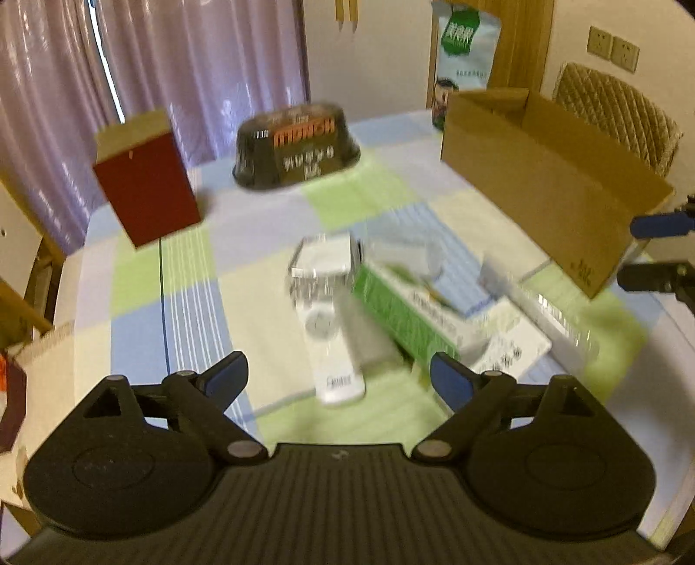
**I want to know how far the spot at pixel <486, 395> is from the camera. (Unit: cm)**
8.2 cm

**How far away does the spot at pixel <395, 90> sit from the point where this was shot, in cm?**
77.2 cm

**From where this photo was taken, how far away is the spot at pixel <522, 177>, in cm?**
35.1 cm

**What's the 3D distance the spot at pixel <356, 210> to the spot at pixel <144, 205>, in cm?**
28.0 cm

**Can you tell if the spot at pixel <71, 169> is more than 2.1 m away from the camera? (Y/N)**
N

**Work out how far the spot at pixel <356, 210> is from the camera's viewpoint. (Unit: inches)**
16.6 in

